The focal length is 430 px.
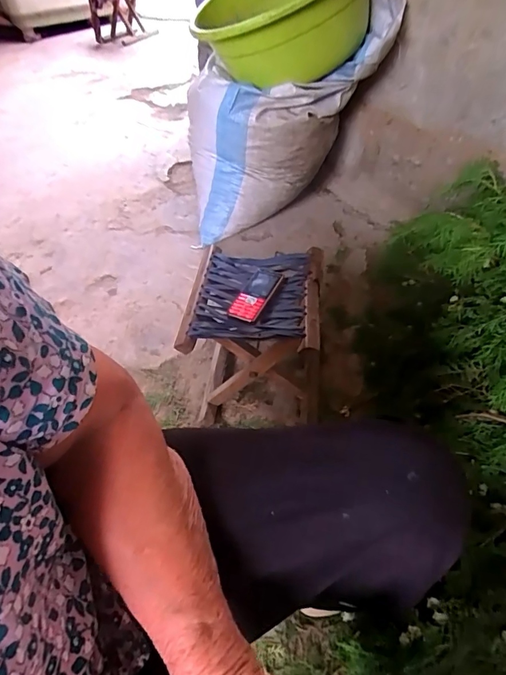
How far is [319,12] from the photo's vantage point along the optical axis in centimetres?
87.0

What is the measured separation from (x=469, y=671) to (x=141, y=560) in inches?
16.61

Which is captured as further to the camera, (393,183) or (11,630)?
(393,183)

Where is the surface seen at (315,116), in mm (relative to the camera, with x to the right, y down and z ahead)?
(152, -535, 1040)

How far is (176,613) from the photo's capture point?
0.251m

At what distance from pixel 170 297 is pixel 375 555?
89.3 centimetres

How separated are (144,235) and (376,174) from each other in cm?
69.9

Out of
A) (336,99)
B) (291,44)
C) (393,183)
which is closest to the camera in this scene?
(291,44)

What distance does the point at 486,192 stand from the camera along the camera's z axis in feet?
2.783

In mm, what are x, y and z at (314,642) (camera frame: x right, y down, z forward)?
(86, 425, 600)

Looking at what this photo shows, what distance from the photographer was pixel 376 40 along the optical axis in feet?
3.176

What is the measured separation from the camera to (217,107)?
101.1 centimetres

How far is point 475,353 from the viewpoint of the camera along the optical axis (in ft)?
2.306

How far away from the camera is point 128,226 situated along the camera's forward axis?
4.275 feet

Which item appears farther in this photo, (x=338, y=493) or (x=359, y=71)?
(x=359, y=71)

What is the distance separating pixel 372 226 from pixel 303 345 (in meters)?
0.696

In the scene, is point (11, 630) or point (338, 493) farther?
point (338, 493)

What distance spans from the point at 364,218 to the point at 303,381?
0.589 metres

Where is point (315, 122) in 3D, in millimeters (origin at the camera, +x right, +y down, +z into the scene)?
(152, -525, 1050)

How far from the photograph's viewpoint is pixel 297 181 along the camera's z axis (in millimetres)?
1163

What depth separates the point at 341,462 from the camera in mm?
294

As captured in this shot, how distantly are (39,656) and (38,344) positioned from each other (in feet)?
0.516

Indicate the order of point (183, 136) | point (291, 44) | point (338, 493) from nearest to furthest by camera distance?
1. point (338, 493)
2. point (291, 44)
3. point (183, 136)
